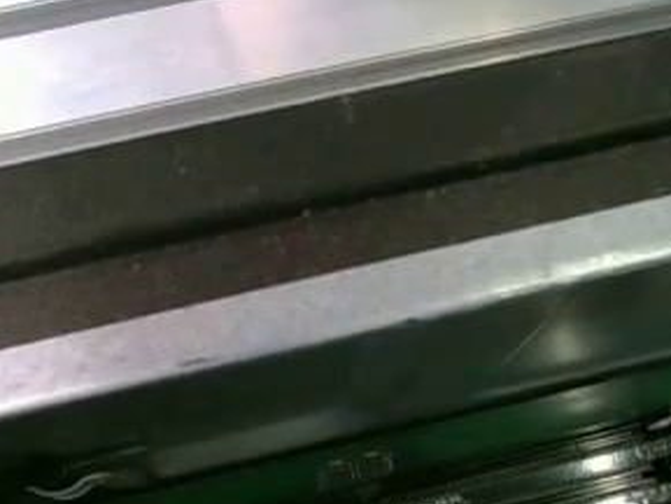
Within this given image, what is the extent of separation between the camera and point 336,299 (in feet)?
0.23

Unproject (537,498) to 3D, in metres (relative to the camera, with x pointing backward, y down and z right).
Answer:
(-0.208, 0.056, 0.046)

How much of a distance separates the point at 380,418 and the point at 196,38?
12.7 cm

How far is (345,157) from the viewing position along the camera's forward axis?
0.232ft

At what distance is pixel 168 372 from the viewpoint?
6.6 centimetres

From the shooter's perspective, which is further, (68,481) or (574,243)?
(68,481)

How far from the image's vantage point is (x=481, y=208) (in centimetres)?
7.2

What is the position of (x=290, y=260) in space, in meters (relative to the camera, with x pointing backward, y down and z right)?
(-0.069, 0.001, -0.003)

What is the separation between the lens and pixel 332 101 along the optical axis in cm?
7.2

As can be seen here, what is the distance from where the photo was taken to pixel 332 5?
0.905 ft

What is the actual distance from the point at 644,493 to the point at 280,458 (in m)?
0.08

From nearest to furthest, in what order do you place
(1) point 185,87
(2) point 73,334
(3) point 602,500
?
1. (2) point 73,334
2. (3) point 602,500
3. (1) point 185,87

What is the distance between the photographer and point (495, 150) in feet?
0.23

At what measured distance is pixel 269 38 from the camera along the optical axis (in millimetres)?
271

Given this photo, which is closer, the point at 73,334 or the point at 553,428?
the point at 73,334

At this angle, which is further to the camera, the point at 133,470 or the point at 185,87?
the point at 185,87

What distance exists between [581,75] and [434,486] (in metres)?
0.15

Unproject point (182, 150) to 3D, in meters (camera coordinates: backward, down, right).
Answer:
(-0.070, -0.008, -0.011)

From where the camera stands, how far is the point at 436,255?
2.77 inches

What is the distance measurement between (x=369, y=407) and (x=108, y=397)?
0.424 feet

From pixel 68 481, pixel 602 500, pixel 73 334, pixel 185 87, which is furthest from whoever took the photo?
pixel 185 87

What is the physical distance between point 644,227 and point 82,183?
0.140ft
